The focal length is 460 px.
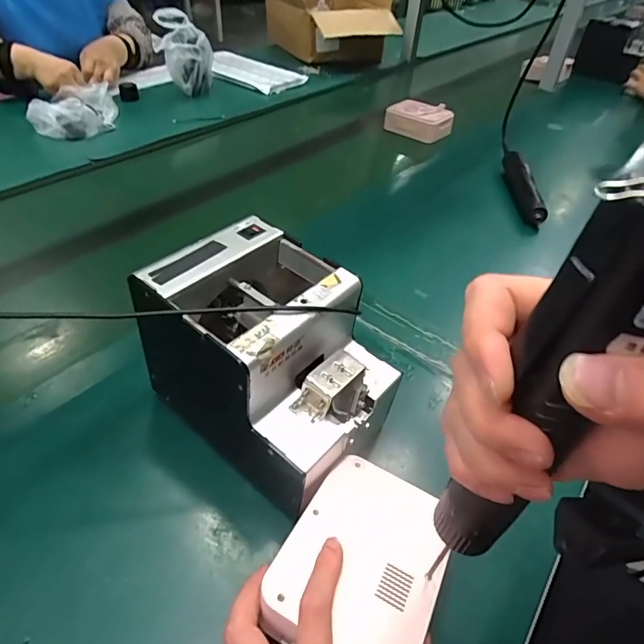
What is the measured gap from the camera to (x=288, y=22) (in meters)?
1.343

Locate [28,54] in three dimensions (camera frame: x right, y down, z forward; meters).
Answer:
(-0.598, -0.545, 0.940)

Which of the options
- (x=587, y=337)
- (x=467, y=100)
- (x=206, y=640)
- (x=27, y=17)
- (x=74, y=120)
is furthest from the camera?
(x=467, y=100)

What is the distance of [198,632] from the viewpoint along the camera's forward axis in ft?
1.031

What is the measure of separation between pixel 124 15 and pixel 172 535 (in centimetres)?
131.4

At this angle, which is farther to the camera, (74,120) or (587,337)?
(74,120)

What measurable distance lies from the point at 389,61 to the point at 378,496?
140.8cm

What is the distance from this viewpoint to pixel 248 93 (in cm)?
114.7

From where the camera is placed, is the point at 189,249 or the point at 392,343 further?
the point at 392,343

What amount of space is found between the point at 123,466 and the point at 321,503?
6.81 inches

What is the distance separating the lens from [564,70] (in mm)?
1358

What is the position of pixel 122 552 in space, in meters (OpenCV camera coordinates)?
(-0.148, 0.171, 0.344)

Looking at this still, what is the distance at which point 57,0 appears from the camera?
106.0 cm

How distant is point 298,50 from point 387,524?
1.457m

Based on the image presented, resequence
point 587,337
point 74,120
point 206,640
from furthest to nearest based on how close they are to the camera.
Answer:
point 74,120
point 206,640
point 587,337

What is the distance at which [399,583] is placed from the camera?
29.0 cm

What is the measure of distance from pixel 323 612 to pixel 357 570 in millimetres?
43

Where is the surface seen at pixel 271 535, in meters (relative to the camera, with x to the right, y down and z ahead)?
(-0.038, 0.163, 0.354)

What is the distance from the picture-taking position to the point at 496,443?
0.176 meters

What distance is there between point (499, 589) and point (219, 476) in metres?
0.226

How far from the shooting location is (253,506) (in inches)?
14.45

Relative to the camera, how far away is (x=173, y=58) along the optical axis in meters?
1.016

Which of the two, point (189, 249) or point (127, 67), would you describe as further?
point (127, 67)
